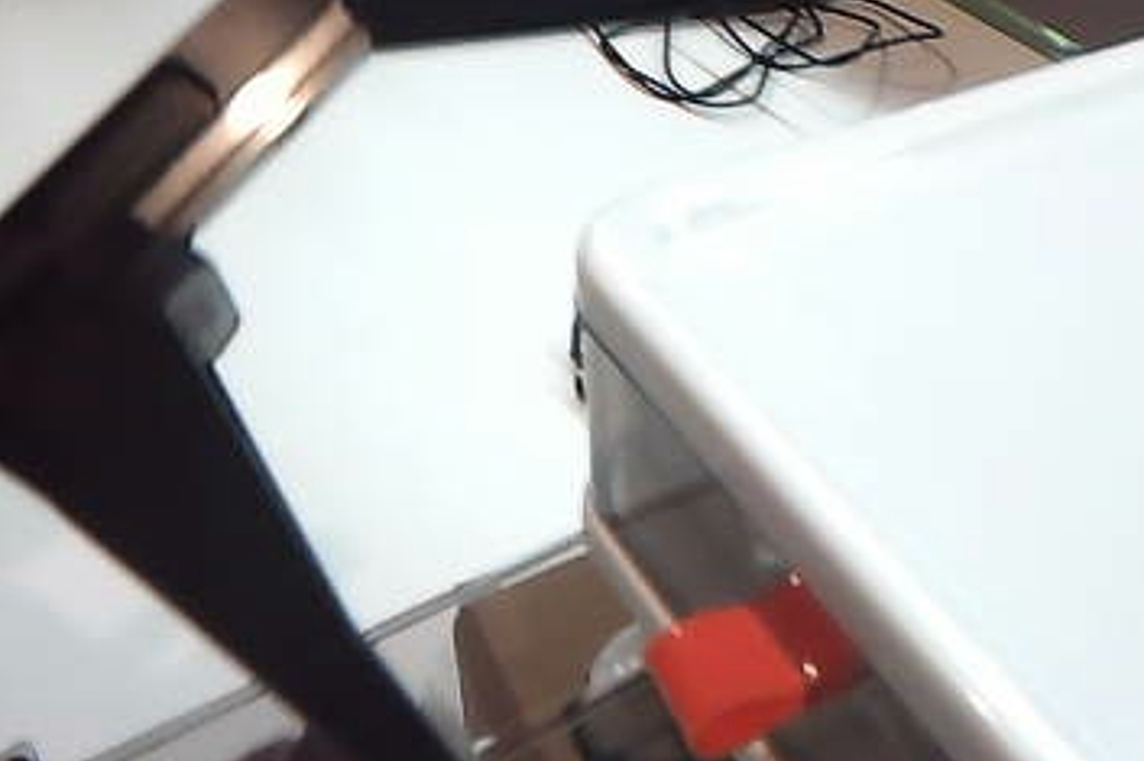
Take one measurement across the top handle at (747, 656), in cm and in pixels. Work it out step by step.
Actual size ≈ 1.7 cm
Edges: (722, 608), (782, 722)
Size in the image = √((782 - 722)² + (722 - 608)²) = 129 px
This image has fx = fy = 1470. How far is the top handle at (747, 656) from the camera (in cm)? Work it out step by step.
Depth = focal length × actual size / size in the image = 1470 × 1.7 / 129 = 19.4 cm
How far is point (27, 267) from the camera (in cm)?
15.7
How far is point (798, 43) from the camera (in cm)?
81.0
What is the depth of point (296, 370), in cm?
55.6
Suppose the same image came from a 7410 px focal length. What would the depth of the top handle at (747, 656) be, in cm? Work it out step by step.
Depth = focal length × actual size / size in the image = 7410 × 1.7 / 129 = 97.7 cm
